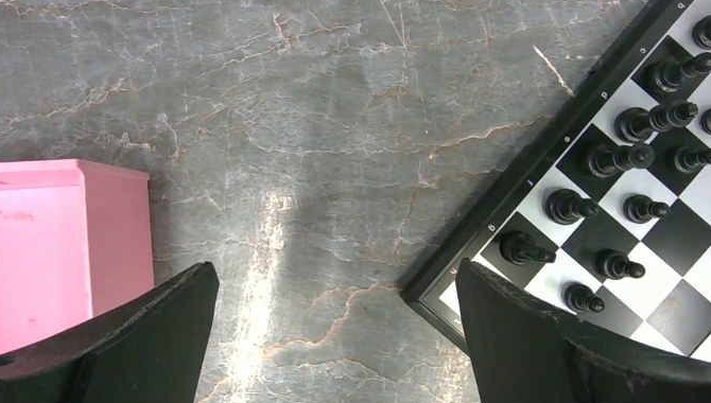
Query: If I'm looking through this camera, how far away is the spot at (x=430, y=302)? Reply in plain English.
Result: The depth is 25.2 centimeters.
Query: Tell me the distance between the spot at (x=401, y=351) and the spot at (x=393, y=356). Reply in plain English.
Result: 0.6 centimeters
Query: I want to know how far the spot at (x=18, y=143) is from the camera. Reply in plain English.
Result: 26.1 centimeters or so.
